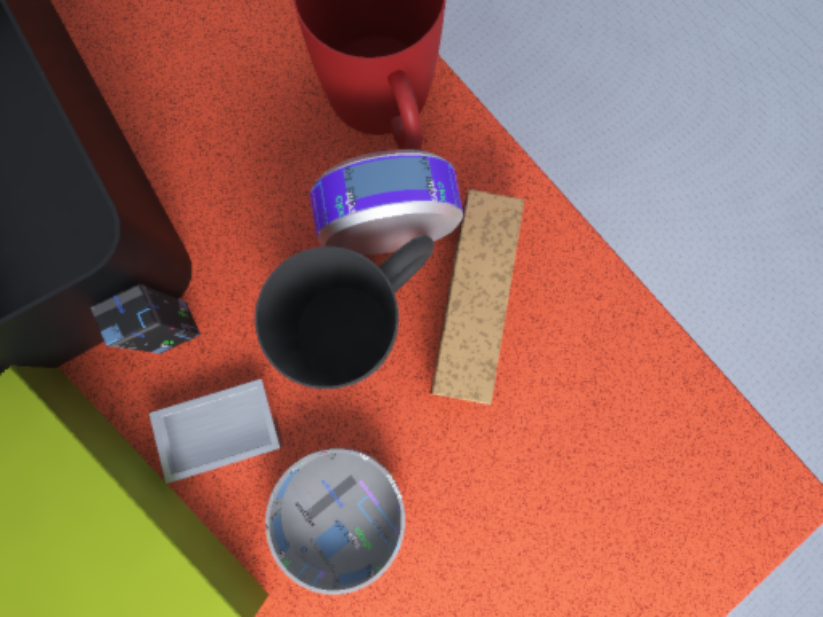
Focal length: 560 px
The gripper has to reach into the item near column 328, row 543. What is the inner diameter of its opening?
roughly 0.075 m
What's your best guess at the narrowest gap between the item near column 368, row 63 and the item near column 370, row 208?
roughly 0.009 m
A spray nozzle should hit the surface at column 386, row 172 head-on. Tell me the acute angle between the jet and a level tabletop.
roughly 88 deg
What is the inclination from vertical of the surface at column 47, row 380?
roughly 0 deg
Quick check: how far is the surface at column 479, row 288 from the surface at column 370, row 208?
roughly 0.088 m
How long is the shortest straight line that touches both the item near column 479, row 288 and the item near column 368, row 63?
roughly 0.037 m
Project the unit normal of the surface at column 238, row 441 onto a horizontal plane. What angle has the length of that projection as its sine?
roughly 0 deg
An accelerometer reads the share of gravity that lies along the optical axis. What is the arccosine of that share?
roughly 8 deg
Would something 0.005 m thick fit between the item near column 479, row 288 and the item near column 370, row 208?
no
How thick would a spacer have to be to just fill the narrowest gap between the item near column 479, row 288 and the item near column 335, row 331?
roughly 0.016 m
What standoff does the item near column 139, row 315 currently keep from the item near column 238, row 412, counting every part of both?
roughly 0.035 m
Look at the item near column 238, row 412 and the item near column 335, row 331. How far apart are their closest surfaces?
roughly 0.025 m
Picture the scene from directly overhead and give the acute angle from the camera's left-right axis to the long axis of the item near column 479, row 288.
roughly 79 deg
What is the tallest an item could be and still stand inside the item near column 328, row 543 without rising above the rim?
roughly 0.022 m
